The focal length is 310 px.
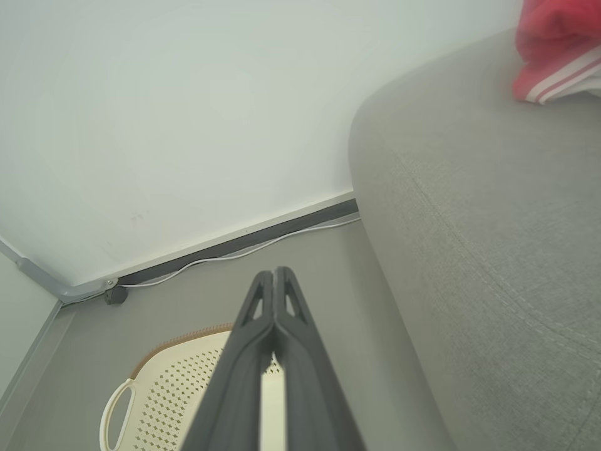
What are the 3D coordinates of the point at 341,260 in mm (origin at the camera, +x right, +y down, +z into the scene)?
(96, 85, 770)

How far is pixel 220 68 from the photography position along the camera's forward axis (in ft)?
2.07

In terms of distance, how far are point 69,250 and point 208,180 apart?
0.51 metres

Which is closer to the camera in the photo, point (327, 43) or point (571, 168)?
point (571, 168)

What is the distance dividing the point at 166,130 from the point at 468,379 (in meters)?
0.71

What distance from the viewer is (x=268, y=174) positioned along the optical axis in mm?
795

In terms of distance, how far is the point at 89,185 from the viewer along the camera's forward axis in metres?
0.74

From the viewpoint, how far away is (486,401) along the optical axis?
0.723ft

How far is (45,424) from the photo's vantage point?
2.100 ft

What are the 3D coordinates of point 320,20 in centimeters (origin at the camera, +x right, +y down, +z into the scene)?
(3.5, -38.5, 60.6)

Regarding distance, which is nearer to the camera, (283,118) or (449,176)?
(449,176)

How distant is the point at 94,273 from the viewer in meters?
0.93

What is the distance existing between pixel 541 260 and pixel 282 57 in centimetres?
59.1

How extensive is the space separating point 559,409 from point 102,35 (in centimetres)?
80.2

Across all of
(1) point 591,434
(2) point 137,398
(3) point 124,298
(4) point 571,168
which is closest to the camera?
(1) point 591,434

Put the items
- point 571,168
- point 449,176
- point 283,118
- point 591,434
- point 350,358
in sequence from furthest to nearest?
point 283,118 > point 350,358 > point 449,176 > point 571,168 > point 591,434

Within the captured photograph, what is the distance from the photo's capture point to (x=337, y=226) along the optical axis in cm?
87.3

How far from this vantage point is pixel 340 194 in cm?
86.3

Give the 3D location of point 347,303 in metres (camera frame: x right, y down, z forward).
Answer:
(0.097, 0.166, 0.664)

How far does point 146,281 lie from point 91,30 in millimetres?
689

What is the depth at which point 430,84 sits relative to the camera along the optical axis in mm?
435

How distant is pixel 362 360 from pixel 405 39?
623mm
